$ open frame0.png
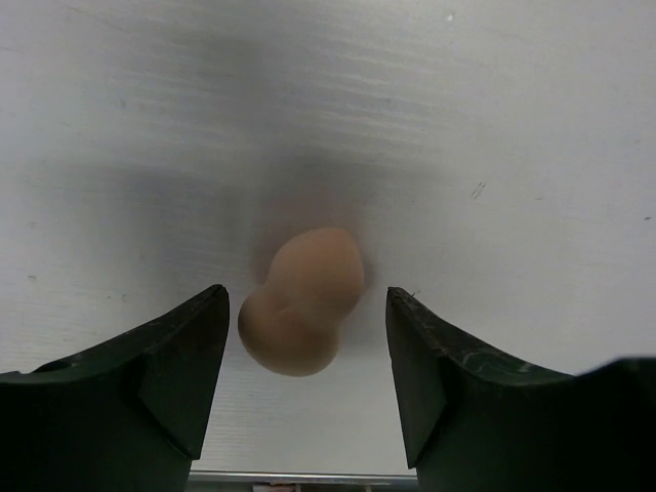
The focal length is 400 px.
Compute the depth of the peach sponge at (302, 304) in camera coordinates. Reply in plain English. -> About 13.7cm.
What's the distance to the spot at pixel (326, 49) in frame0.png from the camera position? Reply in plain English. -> Roughly 12.0cm from the viewpoint.
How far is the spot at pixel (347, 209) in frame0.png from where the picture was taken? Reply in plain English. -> I'd say 15.0cm.
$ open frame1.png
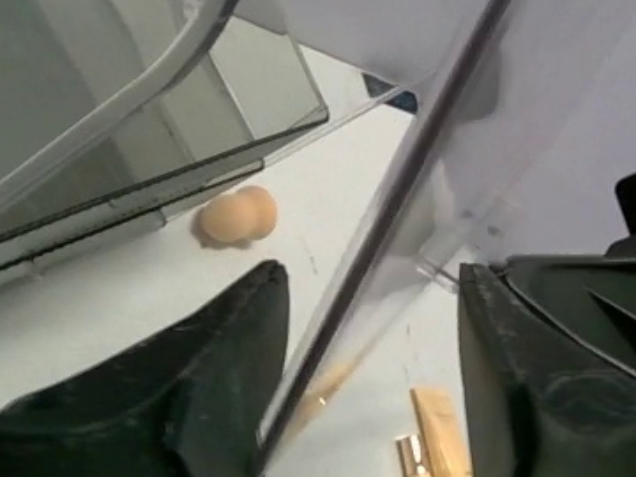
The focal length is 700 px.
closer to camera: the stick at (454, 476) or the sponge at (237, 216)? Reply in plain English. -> Pretty sure it's the sponge.
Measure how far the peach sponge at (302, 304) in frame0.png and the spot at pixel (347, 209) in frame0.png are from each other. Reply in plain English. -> Around 4.0cm, point to point.
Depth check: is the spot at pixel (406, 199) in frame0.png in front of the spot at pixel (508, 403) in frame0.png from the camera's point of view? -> No
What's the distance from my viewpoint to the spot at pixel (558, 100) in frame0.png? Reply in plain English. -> Roughly 13.5cm.
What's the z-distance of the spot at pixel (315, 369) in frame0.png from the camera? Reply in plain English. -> Around 14.6cm.
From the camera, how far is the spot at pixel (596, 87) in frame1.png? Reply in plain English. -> Maybe 74.8cm.
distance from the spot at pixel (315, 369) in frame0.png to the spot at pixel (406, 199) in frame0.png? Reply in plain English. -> 7.1cm or so.
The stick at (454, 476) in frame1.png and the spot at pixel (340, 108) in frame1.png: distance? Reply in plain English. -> Estimated: 35.7cm.
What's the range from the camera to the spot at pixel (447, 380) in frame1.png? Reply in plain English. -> It's 65.5cm away.
